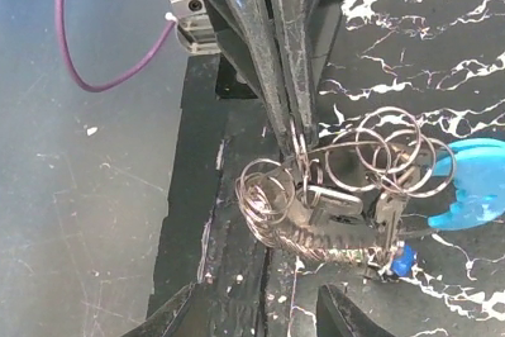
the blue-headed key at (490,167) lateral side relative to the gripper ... right
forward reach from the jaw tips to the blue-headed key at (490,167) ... 5 cm
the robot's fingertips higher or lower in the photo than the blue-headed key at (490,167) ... lower
